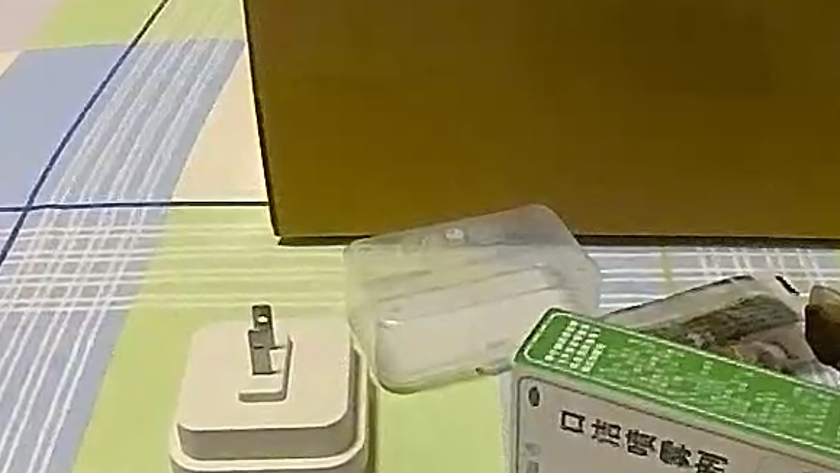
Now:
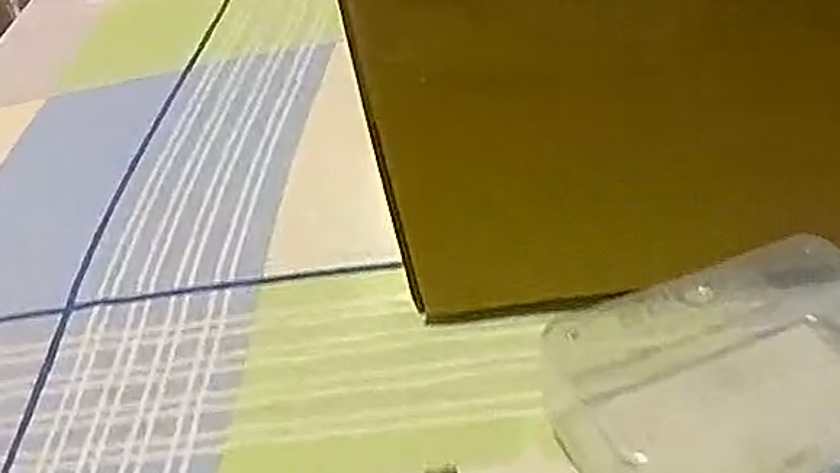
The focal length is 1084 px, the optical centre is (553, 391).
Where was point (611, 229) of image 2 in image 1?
[409, 190]
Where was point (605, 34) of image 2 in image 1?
[413, 57]
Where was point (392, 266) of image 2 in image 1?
[261, 203]
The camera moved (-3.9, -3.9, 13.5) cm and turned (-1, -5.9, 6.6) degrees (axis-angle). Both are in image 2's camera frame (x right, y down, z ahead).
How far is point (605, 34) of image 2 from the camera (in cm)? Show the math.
In image 1: (413, 57)
Lens distortion: too large to triangulate
Depth ≈ 25.5 cm
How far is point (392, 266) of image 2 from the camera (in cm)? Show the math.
In image 1: (261, 203)
Lens distortion: too large to triangulate
Depth ≈ 34.3 cm
